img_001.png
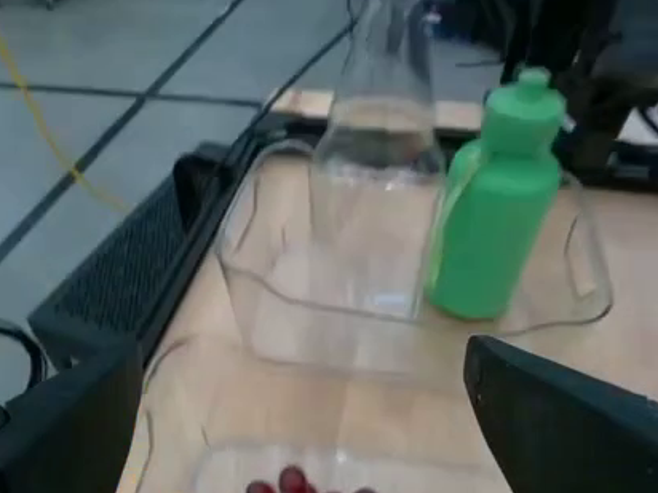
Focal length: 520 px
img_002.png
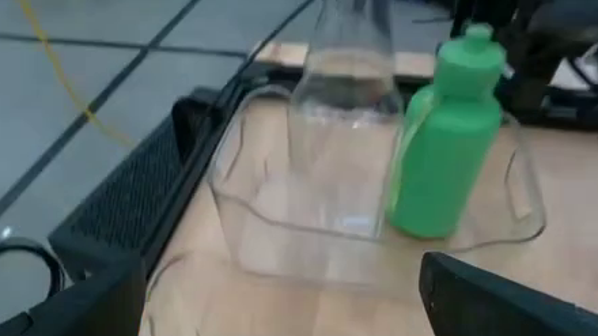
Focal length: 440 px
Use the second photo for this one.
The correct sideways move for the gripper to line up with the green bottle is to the right.
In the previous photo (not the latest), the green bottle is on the right.
